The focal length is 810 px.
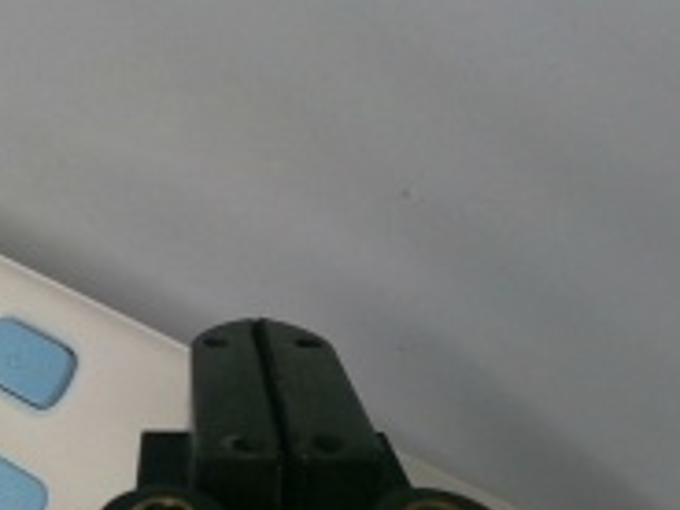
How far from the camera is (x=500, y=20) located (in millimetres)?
185

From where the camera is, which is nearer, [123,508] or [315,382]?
[123,508]

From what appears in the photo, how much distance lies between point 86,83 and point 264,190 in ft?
0.170

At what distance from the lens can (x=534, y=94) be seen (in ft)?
0.585

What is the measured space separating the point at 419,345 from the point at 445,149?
0.042 meters

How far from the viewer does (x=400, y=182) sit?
172 mm

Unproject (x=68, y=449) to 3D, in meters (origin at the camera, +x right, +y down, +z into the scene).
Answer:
(-0.044, 0.032, 0.124)

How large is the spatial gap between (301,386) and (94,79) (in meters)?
0.123

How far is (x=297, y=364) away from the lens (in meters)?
0.093

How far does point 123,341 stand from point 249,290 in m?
0.039

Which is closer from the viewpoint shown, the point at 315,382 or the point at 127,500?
the point at 127,500

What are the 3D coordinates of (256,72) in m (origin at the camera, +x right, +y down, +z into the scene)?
(-0.019, -0.041, 0.183)

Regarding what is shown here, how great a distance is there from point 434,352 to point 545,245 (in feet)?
0.099

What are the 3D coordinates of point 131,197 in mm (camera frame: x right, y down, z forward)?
(-46, -13, 173)

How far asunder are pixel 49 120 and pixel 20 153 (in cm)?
1.0

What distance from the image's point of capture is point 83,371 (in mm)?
129

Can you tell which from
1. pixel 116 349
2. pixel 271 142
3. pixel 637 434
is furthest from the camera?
pixel 271 142

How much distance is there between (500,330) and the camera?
160 mm

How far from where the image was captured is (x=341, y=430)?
0.079 m

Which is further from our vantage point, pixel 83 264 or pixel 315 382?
pixel 83 264

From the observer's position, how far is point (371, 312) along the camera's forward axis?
0.532ft

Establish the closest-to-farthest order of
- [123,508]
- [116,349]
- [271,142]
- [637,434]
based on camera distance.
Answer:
[123,508]
[116,349]
[637,434]
[271,142]

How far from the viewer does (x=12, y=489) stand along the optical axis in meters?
0.121
